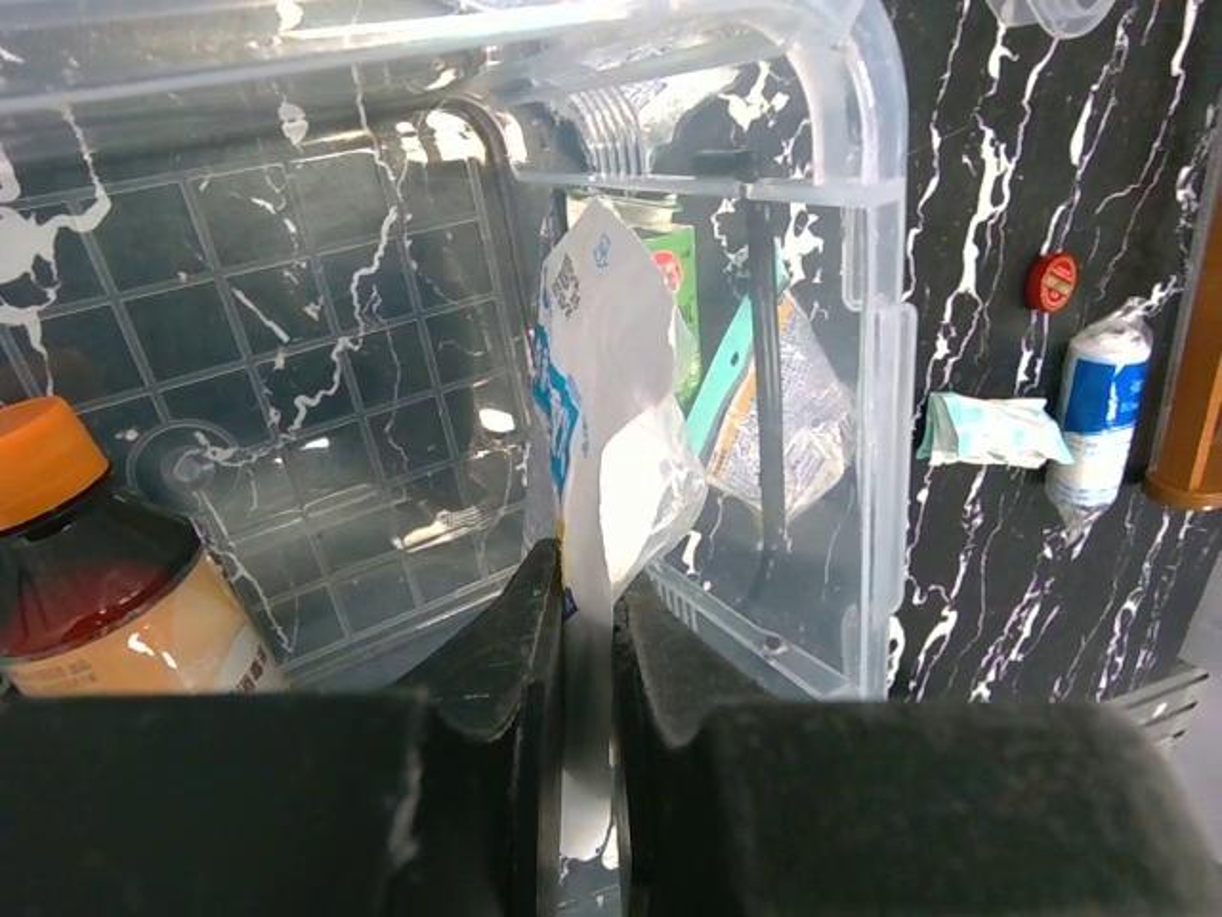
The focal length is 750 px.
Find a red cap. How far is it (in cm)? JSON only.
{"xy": [1054, 279], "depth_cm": 32.6}
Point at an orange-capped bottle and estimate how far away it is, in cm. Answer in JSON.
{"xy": [86, 556], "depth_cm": 14.6}
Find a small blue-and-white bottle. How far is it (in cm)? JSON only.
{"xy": [1102, 411], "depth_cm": 35.0}
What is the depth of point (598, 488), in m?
0.109
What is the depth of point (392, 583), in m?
0.222
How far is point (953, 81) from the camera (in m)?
0.268
